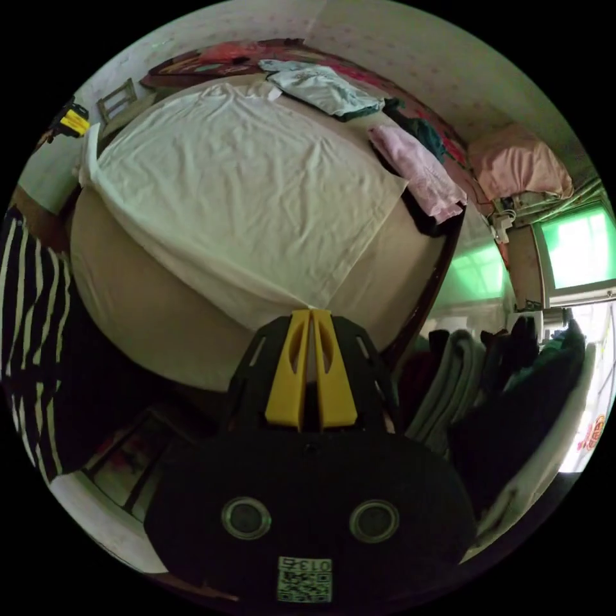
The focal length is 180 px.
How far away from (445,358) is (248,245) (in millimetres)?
333

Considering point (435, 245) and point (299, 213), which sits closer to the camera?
point (299, 213)

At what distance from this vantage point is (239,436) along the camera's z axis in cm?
4.8

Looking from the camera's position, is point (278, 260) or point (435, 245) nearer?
point (278, 260)

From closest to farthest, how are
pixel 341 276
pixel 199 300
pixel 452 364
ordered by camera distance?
1. pixel 452 364
2. pixel 199 300
3. pixel 341 276

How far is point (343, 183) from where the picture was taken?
1.035 ft

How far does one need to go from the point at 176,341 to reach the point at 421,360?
375 millimetres

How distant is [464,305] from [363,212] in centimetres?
142.4

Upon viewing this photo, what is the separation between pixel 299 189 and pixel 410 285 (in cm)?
29.1

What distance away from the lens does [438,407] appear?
0.599 ft

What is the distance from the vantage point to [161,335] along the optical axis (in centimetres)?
22.4

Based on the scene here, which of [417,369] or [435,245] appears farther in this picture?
[435,245]

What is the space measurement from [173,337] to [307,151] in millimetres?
448

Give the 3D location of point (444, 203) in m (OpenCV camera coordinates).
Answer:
(0.353, -0.288, 0.341)

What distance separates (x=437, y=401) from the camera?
0.613 ft

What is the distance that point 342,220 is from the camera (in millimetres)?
305

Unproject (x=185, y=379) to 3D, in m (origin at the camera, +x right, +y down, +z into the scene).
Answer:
(-0.195, 0.104, 0.233)

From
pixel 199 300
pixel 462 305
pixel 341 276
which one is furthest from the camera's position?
pixel 462 305

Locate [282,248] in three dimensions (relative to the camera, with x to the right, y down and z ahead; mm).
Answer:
(-43, -103, 273)

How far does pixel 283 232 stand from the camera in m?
0.275

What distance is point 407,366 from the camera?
0.833ft

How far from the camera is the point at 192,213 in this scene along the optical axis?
23.9 cm

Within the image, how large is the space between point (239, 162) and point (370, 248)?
31.2cm
